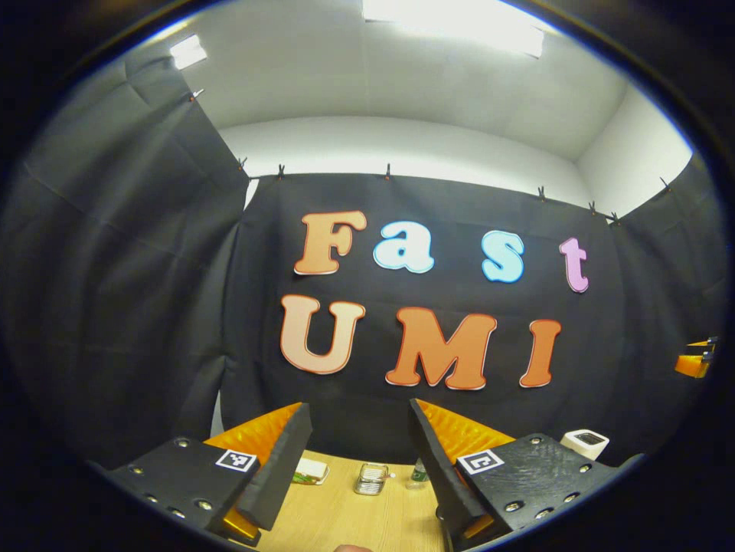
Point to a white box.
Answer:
(586,443)

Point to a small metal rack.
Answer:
(371, 480)

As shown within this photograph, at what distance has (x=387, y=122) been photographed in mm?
1036

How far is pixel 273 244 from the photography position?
728mm

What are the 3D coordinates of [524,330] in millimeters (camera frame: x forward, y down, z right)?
(596, 175, 463)

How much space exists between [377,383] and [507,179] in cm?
106.7

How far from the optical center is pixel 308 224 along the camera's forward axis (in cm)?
72.9

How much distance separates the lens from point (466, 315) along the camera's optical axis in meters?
0.628

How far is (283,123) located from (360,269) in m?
1.085

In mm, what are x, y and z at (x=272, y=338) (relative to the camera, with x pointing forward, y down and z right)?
(680, 214, -288)

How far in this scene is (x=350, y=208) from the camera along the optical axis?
0.736 meters

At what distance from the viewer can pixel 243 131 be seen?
106.9cm

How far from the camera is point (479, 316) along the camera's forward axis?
0.619m

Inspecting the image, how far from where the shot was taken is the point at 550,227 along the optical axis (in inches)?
26.33

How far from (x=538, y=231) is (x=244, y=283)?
97.8cm

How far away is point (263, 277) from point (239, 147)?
37.58 inches

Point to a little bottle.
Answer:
[418,474]
